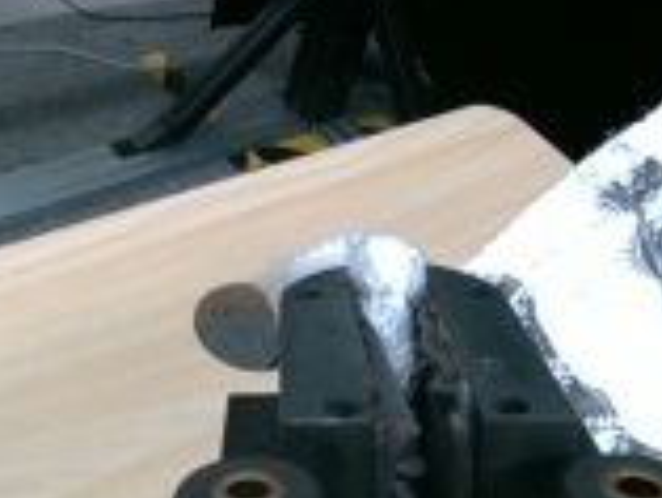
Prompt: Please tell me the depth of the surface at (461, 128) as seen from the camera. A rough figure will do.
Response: Estimated at 54 cm.

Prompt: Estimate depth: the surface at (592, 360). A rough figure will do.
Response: Looks like 15 cm.

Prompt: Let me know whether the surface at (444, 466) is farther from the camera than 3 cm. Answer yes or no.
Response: Yes

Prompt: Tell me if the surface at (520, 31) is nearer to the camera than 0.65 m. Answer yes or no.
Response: No

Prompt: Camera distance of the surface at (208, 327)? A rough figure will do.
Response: That's 39 cm.

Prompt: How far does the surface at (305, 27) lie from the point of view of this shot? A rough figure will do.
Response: Depth: 145 cm.

